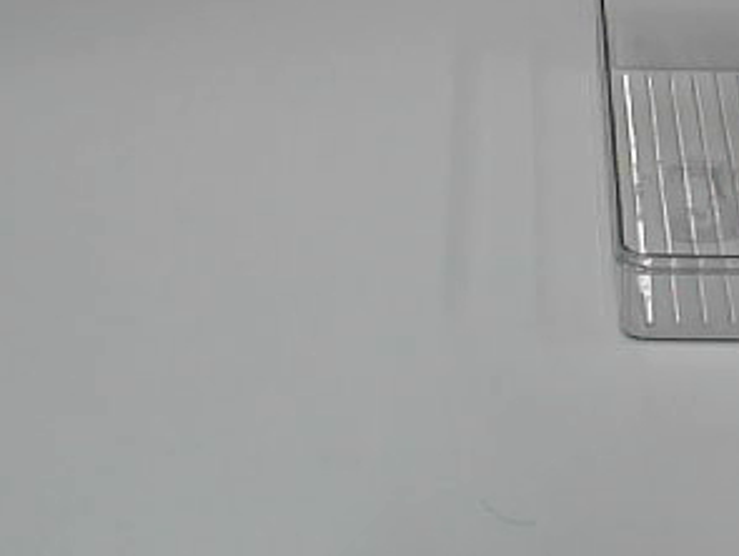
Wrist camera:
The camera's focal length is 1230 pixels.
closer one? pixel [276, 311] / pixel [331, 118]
pixel [276, 311]

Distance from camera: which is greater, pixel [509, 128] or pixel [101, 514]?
pixel [509, 128]

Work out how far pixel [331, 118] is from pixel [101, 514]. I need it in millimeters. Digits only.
219

